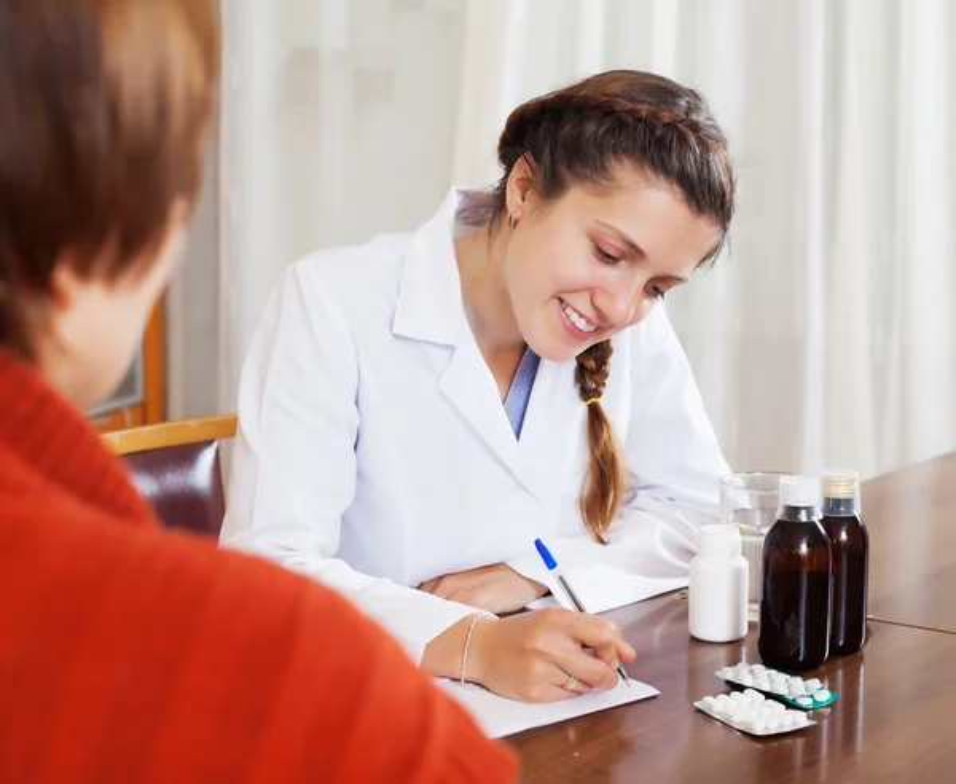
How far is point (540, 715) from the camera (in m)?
1.091
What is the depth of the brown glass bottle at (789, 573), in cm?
115.5
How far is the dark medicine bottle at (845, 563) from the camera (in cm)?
120.2
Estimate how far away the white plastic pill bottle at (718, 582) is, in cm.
126.4
